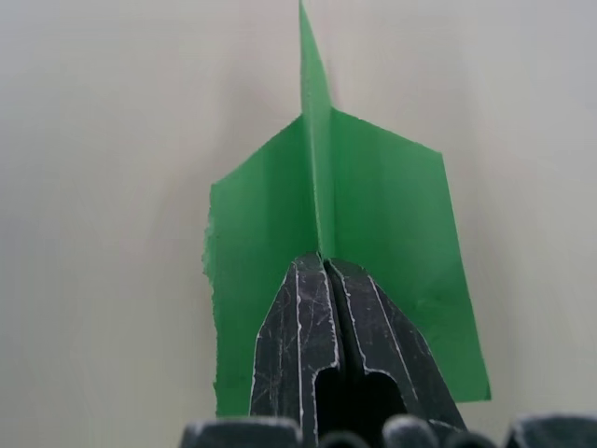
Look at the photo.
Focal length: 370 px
Can you tell how far point <356, 158> is from the camera?
A: 6.9 centimeters
B: 12.8 centimeters
Answer: B
What's the z-distance of point <261, 215> from the camera?
A: 11.7 centimeters
B: 7.4 centimeters
Answer: A
In the actual world, point <261, 215> is how far from point <284, 288>?
A: 4.9 centimeters
B: 11.9 centimeters
C: 7.6 centimeters
Answer: A
